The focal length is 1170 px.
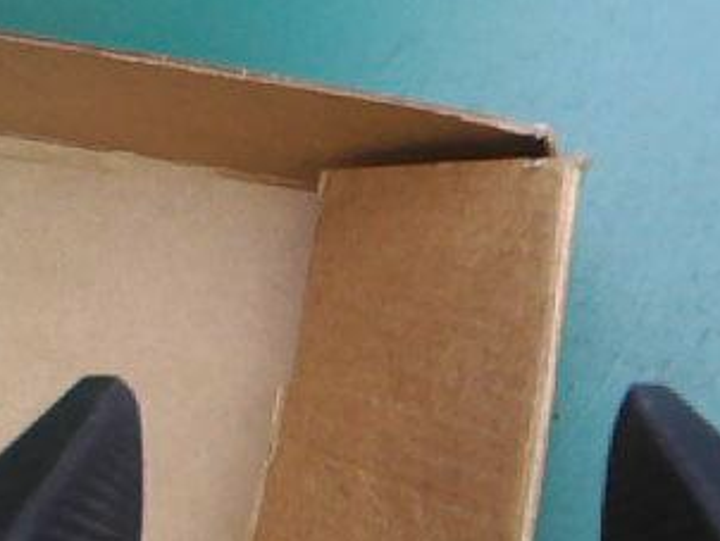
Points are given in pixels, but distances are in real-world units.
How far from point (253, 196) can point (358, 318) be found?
7.1cm

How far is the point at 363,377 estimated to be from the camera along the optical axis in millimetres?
297

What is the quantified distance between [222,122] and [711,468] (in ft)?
0.684

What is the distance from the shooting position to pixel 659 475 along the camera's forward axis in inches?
4.09

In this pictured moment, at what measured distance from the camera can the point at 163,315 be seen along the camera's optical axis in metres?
0.359

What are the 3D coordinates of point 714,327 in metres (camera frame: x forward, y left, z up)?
(0.338, -0.100, -0.016)

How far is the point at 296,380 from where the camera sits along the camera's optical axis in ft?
1.111

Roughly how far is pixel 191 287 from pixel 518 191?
14.0 centimetres

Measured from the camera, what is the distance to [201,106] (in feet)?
0.914

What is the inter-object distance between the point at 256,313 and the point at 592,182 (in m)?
0.107

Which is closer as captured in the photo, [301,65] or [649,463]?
[649,463]

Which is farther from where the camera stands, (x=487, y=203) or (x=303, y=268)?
(x=303, y=268)

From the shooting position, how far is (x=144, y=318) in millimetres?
359

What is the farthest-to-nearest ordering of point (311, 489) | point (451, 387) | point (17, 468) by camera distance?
point (311, 489) → point (451, 387) → point (17, 468)

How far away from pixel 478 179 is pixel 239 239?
113mm

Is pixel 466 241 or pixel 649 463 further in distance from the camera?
pixel 466 241

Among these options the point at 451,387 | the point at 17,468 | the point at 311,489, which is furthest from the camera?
the point at 311,489

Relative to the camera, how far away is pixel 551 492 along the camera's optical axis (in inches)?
13.32

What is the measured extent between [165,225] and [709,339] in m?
0.164

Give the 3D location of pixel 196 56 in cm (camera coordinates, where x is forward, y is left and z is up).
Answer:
(37.2, 5.2, 6.9)

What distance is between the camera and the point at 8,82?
0.292m

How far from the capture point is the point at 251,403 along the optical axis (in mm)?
351

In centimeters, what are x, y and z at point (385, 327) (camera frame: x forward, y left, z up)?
(29.1, -0.6, -1.4)
